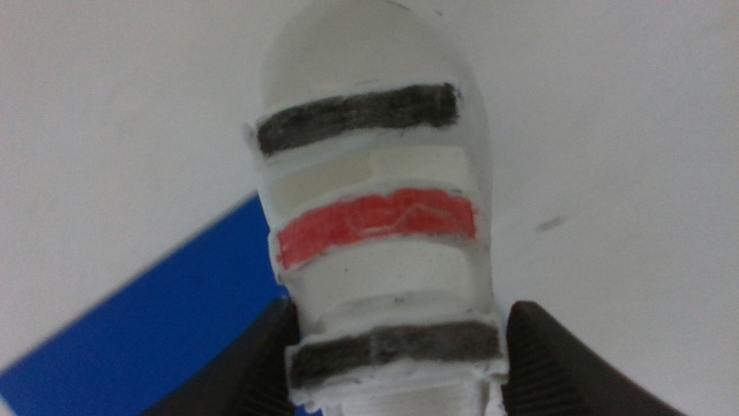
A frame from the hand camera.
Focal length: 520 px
Question: Tell me the distance between the camera and the point at (203, 387). Measure in millimetres.
Answer: 81

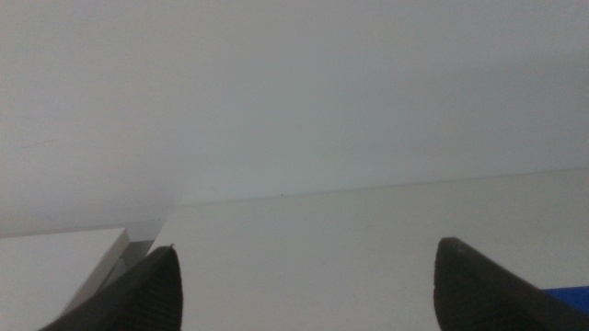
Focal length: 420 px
Question: Tell me the distance between the camera and the point at (287, 70). Measure in millimetres.
Answer: 593

